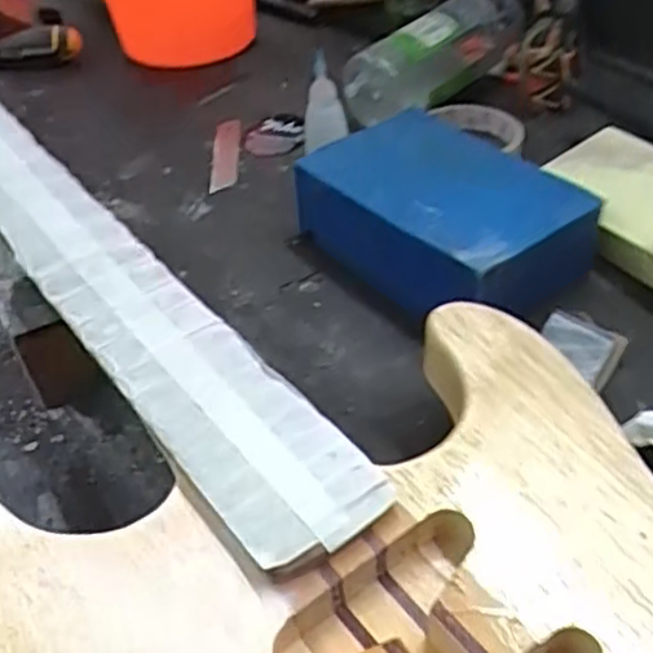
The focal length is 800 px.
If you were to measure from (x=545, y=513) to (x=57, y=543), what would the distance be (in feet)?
0.600

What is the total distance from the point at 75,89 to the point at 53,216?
309mm

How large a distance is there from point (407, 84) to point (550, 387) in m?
0.348

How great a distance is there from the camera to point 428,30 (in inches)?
24.29

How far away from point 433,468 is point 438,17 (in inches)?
16.80

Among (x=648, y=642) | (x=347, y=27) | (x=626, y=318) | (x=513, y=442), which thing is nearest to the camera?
(x=648, y=642)

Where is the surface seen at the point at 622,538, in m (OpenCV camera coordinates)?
(0.110, 0.078, 0.290)

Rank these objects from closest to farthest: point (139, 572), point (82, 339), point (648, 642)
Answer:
1. point (648, 642)
2. point (139, 572)
3. point (82, 339)

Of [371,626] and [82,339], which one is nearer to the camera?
[371,626]

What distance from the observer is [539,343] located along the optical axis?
35.9cm

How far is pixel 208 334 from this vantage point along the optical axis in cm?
36.1

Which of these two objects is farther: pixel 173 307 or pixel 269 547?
pixel 173 307

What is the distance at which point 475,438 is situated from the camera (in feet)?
1.062

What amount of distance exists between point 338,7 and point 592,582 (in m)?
0.633

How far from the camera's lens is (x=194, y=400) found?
1.083 ft

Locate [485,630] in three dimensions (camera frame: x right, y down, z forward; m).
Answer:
(0.054, 0.103, 0.267)

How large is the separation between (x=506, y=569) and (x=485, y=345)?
113mm

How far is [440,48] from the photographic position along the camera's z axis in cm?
62.6

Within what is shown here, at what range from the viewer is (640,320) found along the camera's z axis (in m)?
0.449

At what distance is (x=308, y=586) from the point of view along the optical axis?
0.925 feet

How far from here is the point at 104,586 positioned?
28.7cm

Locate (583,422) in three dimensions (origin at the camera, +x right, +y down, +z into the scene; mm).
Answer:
(107, 40, 329)

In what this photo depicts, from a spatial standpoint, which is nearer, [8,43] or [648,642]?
[648,642]
